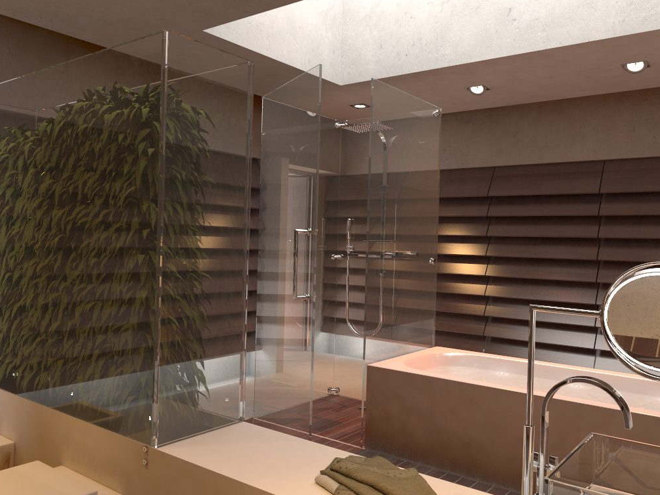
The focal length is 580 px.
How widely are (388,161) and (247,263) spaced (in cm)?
188

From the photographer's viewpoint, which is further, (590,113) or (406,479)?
(590,113)

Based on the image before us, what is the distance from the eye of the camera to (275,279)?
3697 mm

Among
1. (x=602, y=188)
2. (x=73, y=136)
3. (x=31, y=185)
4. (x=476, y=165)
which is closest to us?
(x=73, y=136)

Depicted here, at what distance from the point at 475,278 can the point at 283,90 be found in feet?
9.65

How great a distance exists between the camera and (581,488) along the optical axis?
98cm

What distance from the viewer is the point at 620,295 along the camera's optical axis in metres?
0.92

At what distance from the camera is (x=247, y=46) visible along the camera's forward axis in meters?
3.88

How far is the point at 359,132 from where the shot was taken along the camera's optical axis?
14.4 ft

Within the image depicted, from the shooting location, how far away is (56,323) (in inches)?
79.0

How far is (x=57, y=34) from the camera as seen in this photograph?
3.93m

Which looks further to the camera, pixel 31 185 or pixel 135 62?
pixel 31 185

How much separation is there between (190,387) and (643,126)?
177 inches

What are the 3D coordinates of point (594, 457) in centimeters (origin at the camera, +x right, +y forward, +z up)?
(58, 128, -46)

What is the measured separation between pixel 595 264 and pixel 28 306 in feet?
14.6

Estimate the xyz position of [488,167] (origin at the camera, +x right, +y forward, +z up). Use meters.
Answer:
(1.53, 5.65, 0.78)

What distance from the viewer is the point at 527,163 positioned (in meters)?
5.38

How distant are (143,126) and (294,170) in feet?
5.88

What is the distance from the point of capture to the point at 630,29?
3.45 metres

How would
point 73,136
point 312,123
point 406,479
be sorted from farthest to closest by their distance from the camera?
point 312,123
point 73,136
point 406,479

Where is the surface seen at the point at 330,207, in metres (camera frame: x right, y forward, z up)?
(0.01, 4.61, 0.31)

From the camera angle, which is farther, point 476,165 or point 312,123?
point 476,165

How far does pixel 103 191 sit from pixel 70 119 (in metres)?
0.33
